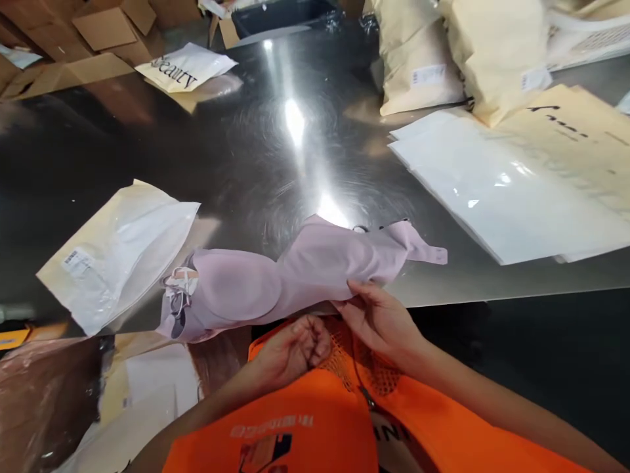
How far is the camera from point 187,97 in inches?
22.96

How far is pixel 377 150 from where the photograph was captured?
71.3 cm

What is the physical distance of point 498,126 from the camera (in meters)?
0.483

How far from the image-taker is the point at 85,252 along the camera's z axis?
1.093 ft

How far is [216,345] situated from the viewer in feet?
1.610

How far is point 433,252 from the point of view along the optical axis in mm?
392

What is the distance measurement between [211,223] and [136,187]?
19.3cm

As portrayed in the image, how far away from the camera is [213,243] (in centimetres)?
42.9

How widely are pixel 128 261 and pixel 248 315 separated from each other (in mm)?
234

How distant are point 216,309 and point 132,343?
55.3cm

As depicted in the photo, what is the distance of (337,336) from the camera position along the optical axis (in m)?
0.357

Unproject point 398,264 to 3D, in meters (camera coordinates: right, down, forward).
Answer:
(0.107, 0.050, 0.322)

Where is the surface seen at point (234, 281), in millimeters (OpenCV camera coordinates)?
(-127, 95, 307)

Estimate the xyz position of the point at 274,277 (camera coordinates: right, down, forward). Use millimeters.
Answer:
(-61, 80, 299)

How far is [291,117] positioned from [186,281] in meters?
4.465

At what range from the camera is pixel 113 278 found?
0.976ft
